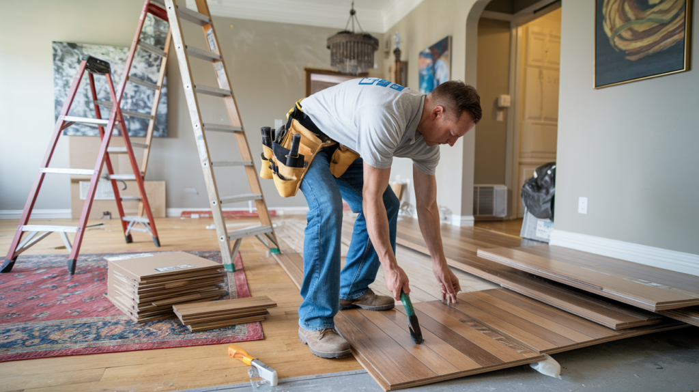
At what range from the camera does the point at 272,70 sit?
5.91 meters

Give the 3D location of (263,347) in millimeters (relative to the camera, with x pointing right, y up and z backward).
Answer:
(-311, -551, -1480)

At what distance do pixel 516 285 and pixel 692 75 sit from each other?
1.45 metres

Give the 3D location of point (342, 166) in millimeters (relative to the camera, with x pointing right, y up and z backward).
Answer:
(-29, 119, -1674)

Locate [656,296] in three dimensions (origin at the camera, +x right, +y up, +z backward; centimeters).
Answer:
(119, -39, -158)

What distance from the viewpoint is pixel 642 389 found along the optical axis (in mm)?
1243

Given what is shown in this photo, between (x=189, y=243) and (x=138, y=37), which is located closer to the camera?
(x=138, y=37)

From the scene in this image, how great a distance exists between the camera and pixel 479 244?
3197 millimetres

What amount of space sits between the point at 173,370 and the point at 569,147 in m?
2.83

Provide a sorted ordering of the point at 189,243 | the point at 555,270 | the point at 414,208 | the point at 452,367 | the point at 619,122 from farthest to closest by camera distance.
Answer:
the point at 414,208
the point at 189,243
the point at 619,122
the point at 555,270
the point at 452,367

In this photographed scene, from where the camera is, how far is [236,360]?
4.52 feet

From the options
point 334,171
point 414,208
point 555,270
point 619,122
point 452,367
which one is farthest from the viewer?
point 414,208

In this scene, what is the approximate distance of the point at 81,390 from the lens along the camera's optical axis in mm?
1165

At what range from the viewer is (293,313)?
1841 mm

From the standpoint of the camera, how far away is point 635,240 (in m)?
2.44

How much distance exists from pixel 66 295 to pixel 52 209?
4008 millimetres

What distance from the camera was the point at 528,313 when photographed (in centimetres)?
177

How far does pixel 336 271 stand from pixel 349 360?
30cm

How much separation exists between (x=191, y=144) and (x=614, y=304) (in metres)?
5.22

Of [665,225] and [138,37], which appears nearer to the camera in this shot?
[665,225]

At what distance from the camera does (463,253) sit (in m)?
2.85

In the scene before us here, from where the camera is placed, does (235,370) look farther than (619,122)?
No

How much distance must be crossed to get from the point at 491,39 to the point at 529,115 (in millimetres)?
1000
